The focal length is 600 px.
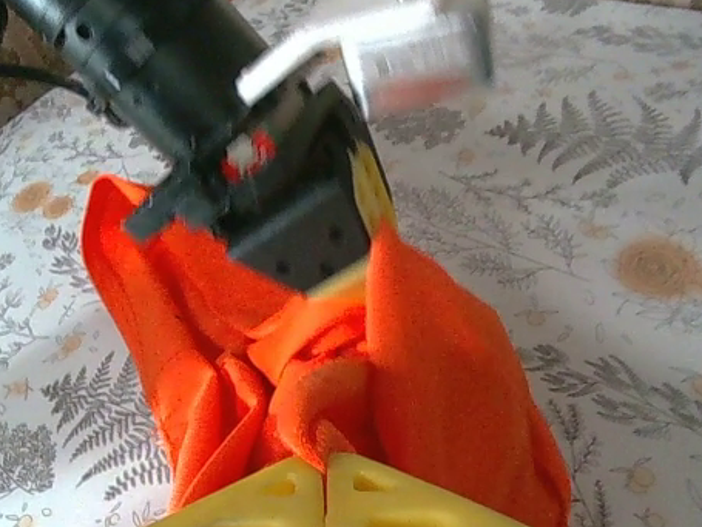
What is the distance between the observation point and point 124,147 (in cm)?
55.4

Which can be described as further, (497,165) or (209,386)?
(497,165)

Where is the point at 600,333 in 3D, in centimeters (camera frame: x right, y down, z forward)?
(13.9, 3.9, 34.4)

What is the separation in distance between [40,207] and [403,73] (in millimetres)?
452

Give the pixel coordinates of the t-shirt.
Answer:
[434, 349]

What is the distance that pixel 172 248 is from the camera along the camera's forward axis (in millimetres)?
393

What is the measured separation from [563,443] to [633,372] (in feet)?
0.184

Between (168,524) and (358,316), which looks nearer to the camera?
(168,524)

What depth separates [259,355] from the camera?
0.331 meters

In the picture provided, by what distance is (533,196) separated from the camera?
41.6cm

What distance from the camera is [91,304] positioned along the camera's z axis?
435mm

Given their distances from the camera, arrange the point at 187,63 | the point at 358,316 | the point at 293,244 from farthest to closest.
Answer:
the point at 358,316 → the point at 293,244 → the point at 187,63

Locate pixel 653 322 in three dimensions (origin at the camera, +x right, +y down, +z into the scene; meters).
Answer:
(0.167, 0.033, 0.342)

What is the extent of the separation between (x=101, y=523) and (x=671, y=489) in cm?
29.4

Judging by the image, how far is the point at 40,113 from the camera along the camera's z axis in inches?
24.68

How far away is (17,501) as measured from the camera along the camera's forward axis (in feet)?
1.133

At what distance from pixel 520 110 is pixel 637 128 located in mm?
84

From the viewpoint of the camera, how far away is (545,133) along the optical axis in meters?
0.453
